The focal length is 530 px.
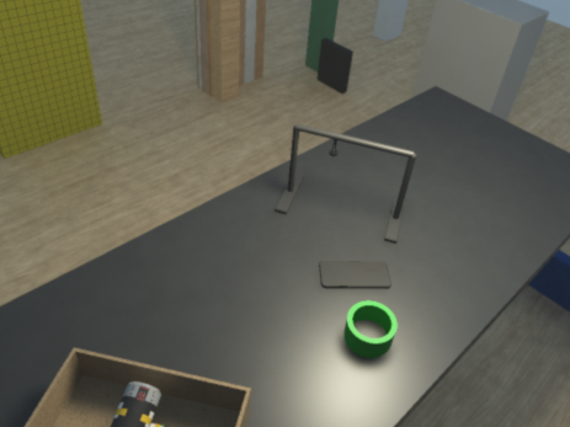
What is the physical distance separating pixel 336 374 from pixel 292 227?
0.39 m

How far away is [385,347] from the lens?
1.00m

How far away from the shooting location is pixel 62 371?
872 millimetres

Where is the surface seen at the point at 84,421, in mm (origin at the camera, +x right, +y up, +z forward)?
(-320, -332, 890)

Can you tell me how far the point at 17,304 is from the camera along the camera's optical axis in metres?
1.05

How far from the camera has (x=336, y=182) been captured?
1382mm

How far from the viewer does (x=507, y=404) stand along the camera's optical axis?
1780mm

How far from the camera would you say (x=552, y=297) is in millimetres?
2106

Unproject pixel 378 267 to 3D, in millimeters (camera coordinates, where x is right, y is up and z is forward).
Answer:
(207, -118, 1162)

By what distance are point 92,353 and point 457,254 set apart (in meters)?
0.79

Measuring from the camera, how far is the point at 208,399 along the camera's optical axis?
2.981 feet

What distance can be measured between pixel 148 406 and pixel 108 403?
12.9cm

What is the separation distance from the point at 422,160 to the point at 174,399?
3.041 feet

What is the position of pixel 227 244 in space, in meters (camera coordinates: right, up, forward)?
(-0.127, -0.068, 1.196)

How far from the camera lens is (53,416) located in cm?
87.6

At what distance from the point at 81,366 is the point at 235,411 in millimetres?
270

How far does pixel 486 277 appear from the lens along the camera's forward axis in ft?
3.84
